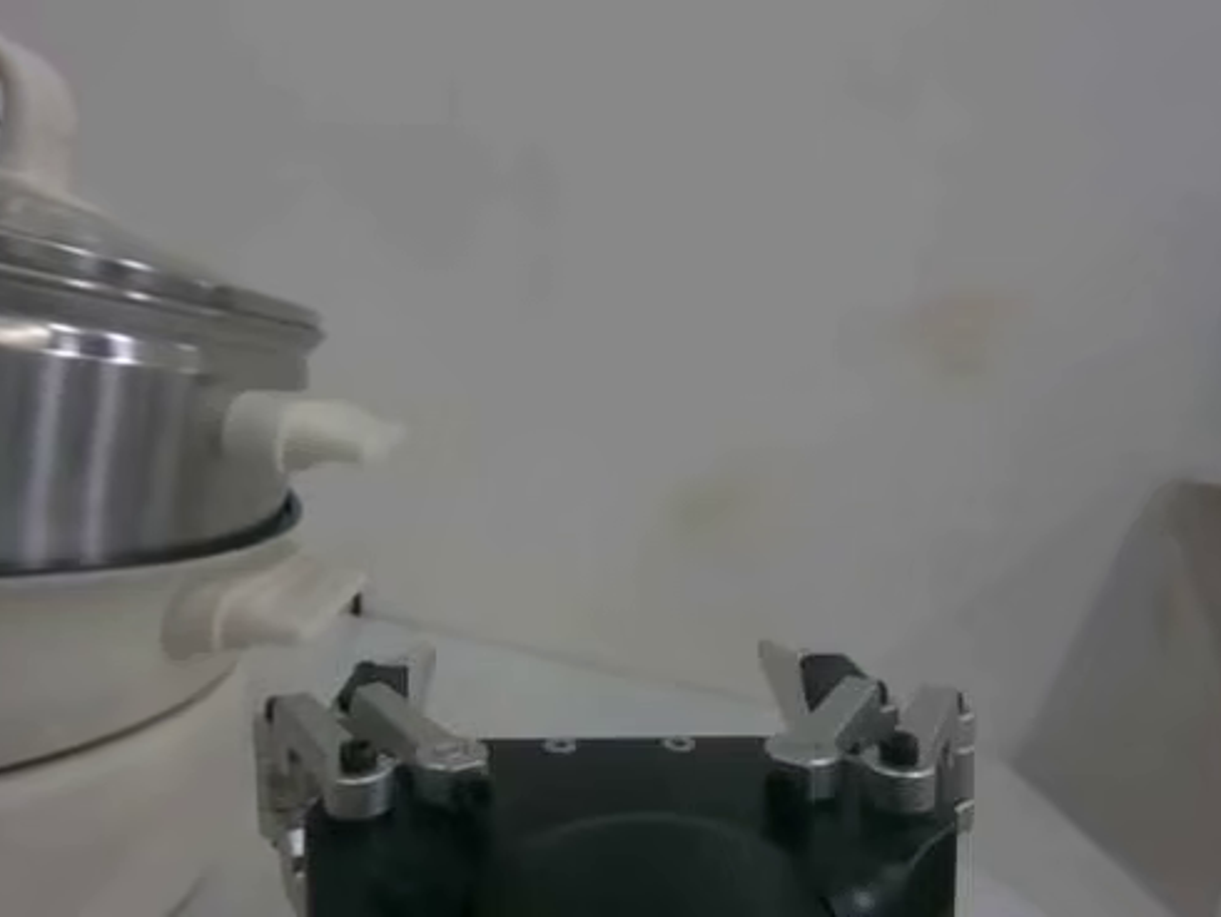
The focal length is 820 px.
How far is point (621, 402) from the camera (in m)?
0.65
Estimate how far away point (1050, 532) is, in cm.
63.9
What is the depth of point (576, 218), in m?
0.64
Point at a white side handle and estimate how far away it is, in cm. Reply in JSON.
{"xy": [287, 432], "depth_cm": 25.3}
